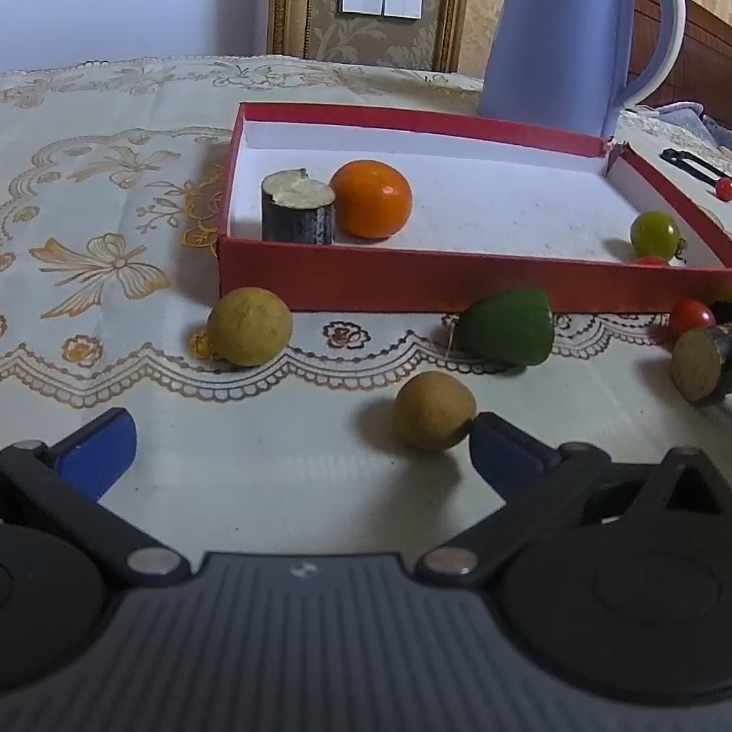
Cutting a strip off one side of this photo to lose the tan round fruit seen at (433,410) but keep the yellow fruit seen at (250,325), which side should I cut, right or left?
right

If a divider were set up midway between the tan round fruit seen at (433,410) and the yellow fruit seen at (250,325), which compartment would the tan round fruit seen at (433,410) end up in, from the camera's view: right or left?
right

